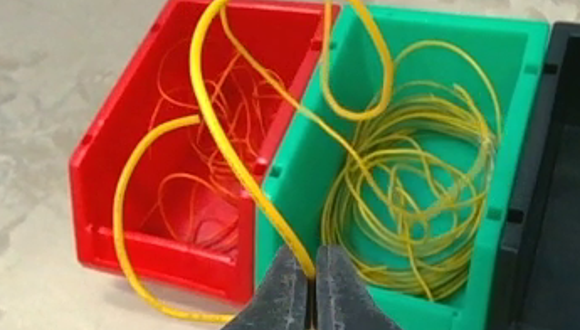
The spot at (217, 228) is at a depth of 46.0 cm.
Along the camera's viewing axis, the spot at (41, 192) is 52.2 cm out.
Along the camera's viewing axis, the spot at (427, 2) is 53.2 cm out.
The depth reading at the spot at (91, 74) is 58.1 cm.
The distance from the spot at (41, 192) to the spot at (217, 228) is 14.6 cm.
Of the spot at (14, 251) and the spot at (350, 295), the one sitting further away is the spot at (14, 251).
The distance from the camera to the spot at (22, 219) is 51.1 cm.
